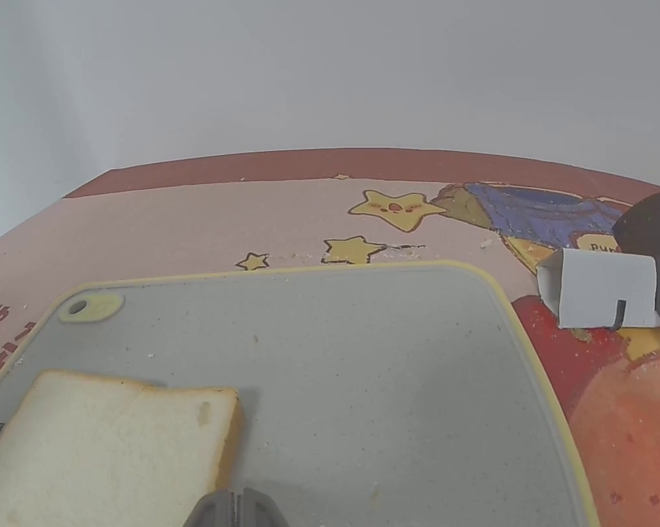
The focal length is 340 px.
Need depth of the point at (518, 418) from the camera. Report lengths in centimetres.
It's roughly 10.4 centimetres from the lens.

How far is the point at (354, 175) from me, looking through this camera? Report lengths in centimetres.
I'd say 32.2 centimetres.

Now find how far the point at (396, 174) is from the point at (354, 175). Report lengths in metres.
Best guess: 0.038 metres.

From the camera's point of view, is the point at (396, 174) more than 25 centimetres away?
yep

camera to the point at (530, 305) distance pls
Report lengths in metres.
Approximately 0.155 metres.

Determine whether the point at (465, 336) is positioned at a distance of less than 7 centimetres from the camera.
nope

